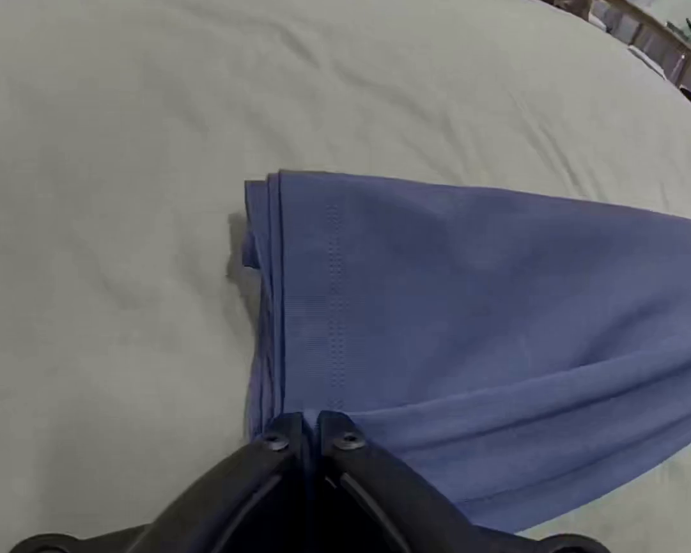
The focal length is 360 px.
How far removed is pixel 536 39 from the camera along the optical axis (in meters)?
0.443

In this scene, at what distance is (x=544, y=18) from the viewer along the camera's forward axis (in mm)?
597

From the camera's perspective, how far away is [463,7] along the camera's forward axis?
456 millimetres

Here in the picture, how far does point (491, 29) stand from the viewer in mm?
404

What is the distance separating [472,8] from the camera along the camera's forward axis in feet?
1.526
